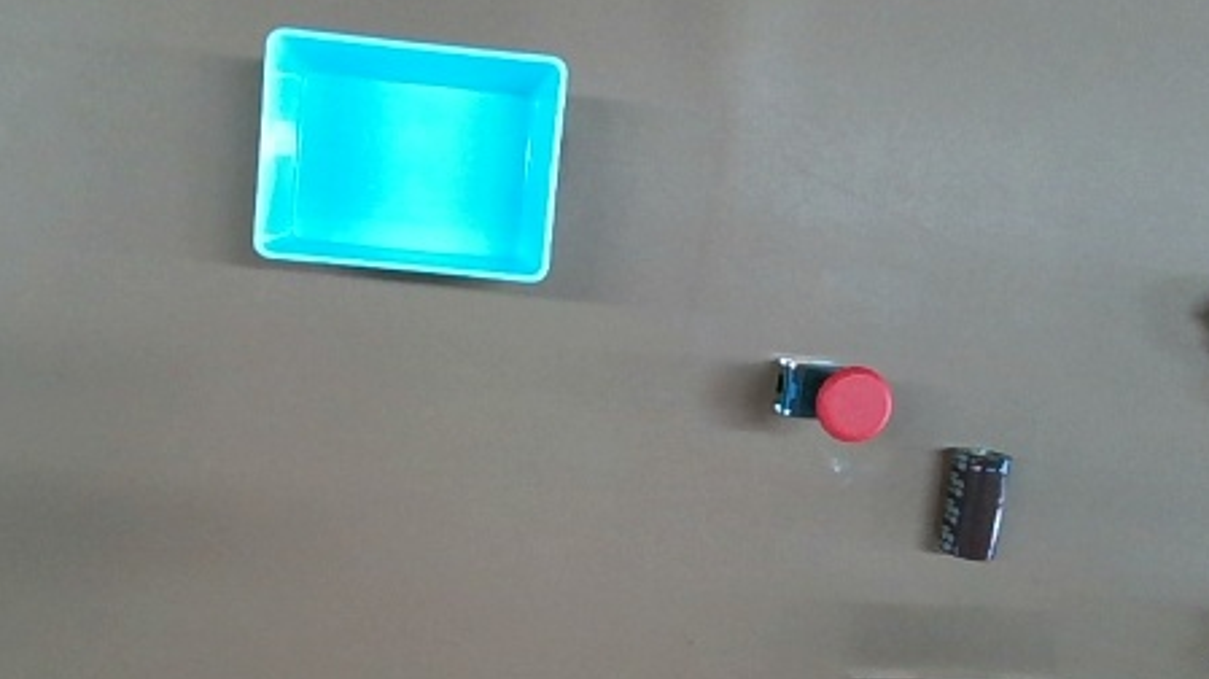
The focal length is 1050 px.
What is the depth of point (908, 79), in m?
0.58
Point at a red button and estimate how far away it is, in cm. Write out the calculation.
Pixel: (854, 402)
Edges: (817, 404), (892, 404)
Apparent span = 892 - 817 = 75 px
Real span: about 3.8 cm
Depth = focal length * real span / apparent span = 1050 * 3.8 / 75 = 53.2 cm
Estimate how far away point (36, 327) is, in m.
0.58
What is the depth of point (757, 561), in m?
0.61
